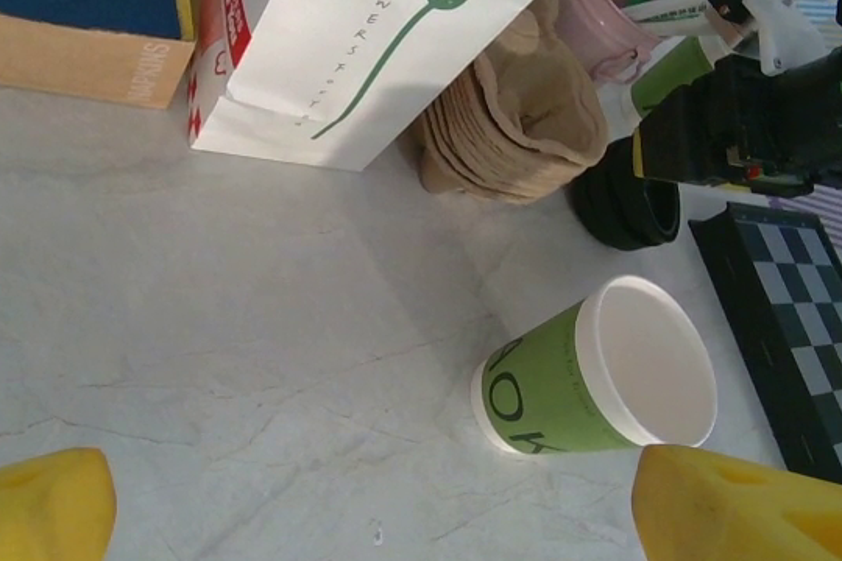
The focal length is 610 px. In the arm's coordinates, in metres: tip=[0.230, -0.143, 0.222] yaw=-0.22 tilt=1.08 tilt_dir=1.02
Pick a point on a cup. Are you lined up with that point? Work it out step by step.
Cup: pixel (647, 374)
Going straight down, the gripper lands at: (104, 558)
Gap right in the picture ≈ 0.239 m
Gap up in the picture ≈ 0.089 m
Picture right, in the arm's axes = (cos(yaw), sin(yaw)) = (cos(-0.22), sin(-0.22)) = (0.976, -0.218)
Picture up, in the arm's axes = (-sin(yaw), cos(yaw)) = (0.218, 0.976)
Move = gap right × picture right + gap up × picture up = 0.239 × (0.976, -0.218) + 0.089 × (0.218, 0.976) = (0.253, 0.035) m
Target = tip + move = (0.230, -0.143) + (0.253, 0.035) = (0.483, -0.108) m
Length of the move = √(0.253² + 0.035²) = 0.255 m
Lined up (within 0.02 m)? 0.255 ≥ 0.02, so no
